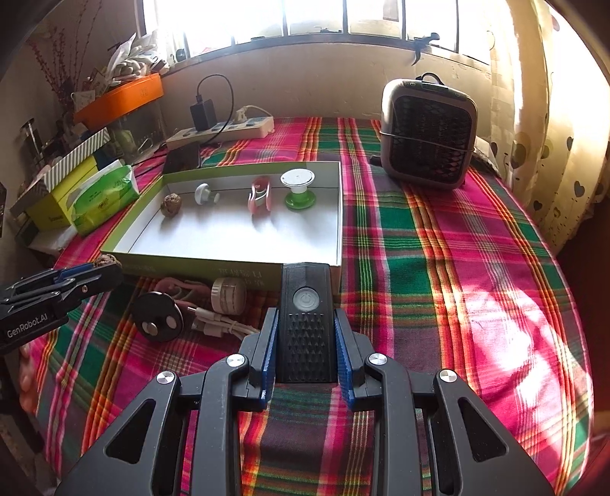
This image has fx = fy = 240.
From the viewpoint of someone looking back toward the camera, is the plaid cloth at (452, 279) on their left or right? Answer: Left.
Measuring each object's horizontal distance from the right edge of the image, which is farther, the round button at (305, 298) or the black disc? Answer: The black disc.
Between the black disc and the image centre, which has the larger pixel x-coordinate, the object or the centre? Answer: The centre.
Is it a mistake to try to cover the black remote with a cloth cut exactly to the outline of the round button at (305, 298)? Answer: Yes.
